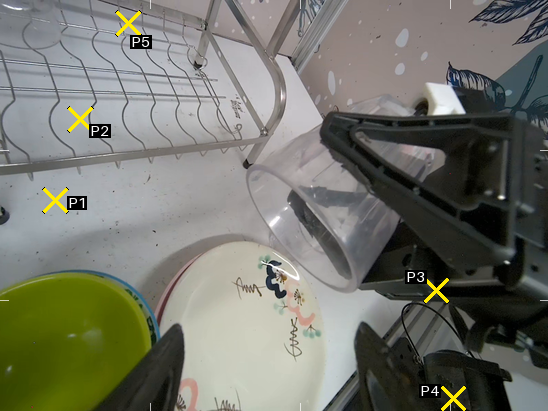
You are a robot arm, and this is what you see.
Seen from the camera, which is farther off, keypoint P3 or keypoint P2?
keypoint P2
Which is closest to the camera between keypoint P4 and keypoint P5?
keypoint P4
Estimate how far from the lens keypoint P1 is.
9.7 inches
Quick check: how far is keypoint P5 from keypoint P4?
28.1 inches
